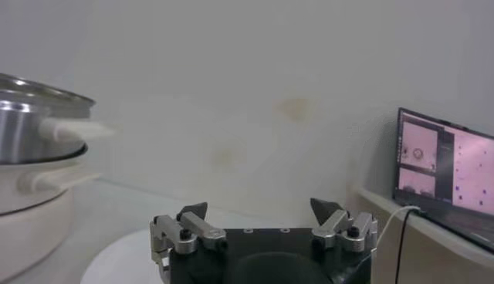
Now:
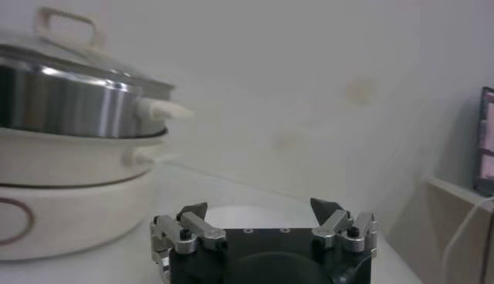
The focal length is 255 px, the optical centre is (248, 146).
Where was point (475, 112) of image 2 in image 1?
[394, 129]
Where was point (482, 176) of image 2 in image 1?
[400, 187]
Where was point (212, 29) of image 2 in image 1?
[151, 42]
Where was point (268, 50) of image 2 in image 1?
[209, 66]
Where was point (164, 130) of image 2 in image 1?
[83, 149]
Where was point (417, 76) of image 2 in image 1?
[347, 95]
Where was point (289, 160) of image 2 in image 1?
[230, 174]
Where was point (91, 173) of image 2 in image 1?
out of view
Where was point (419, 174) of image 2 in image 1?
[350, 186]
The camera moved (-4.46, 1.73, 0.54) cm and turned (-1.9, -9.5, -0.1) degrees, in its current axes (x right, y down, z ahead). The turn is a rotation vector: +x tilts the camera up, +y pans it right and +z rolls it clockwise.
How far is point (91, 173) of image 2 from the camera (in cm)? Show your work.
In image 1: out of view, so can't triangulate
Depth ≈ 28.1 cm
